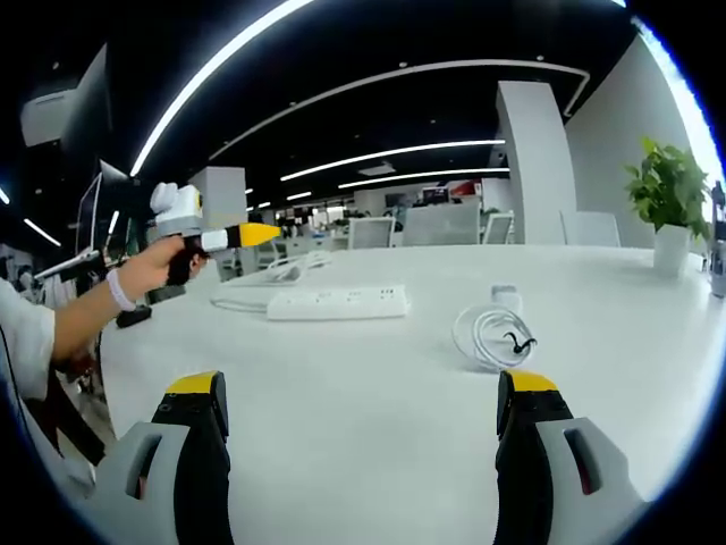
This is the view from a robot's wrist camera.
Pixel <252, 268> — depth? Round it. From where the picture was taken, pixel <252, 268> is about 141 inches away.
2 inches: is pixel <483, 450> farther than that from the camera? Yes.
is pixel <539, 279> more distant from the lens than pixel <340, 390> Yes.
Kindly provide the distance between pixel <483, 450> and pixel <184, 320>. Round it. From pixel <483, 450> to pixel <184, 320> it is 19 inches.
